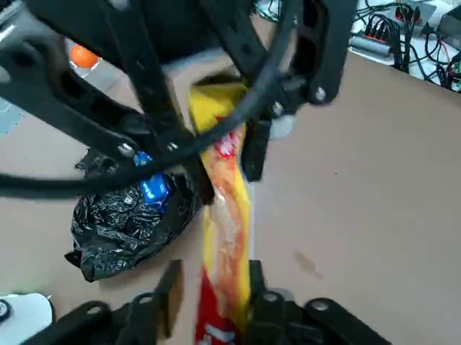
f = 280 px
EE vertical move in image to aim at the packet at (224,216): Up.
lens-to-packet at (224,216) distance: 4in.
